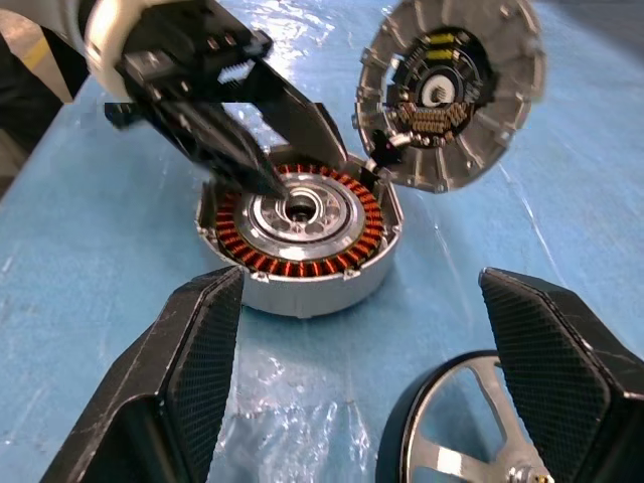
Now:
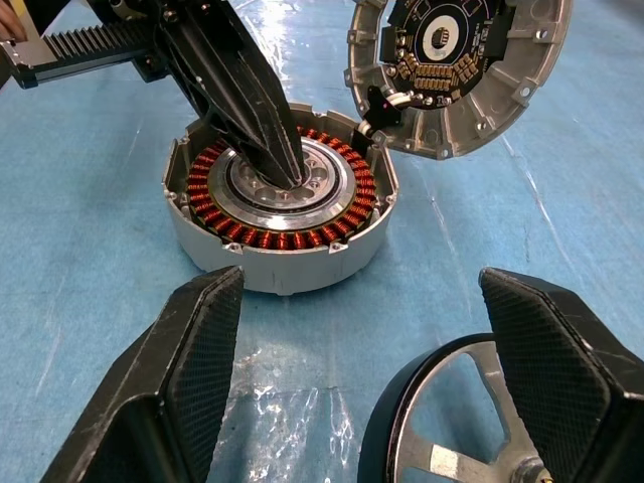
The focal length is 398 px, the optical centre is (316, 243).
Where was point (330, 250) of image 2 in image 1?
[345, 276]
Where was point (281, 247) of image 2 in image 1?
[301, 275]
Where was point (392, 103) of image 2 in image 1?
[394, 143]
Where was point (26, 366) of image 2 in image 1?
[81, 387]
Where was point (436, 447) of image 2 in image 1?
[442, 449]
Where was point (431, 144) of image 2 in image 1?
[429, 179]
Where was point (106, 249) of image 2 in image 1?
[144, 281]
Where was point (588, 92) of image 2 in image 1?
[579, 119]
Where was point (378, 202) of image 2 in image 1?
[386, 232]
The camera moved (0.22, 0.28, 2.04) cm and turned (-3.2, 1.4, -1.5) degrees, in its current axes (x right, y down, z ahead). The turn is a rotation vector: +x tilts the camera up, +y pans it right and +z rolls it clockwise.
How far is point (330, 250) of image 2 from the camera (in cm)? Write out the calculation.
Same point in image 1: (345, 276)
Lens distortion: small
With the camera's turn undone = (345, 276) rotated by (3.2, -1.4, 1.5) degrees = (335, 254)
Parallax in x = 335 - 330 = 5 px, too small to triangulate
Estimated depth ≈ 13.7 cm
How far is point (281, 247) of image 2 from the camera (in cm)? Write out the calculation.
Same point in image 1: (301, 275)
Lens distortion: small
With the camera's turn undone = (301, 275) rotated by (3.2, -1.4, 1.5) degrees = (291, 252)
Parallax in x = 291 - 281 = 10 px
Pixels from centre = 291 - 316 = -25 px
Depth = (focal length · move right - pixels from centre · move ahead) / parallax = (398 · 0.22 - (-25) · 2.04) / 10 = (87.56 - (-51)) / 10 = 138.56 / 10 = 13.9 cm
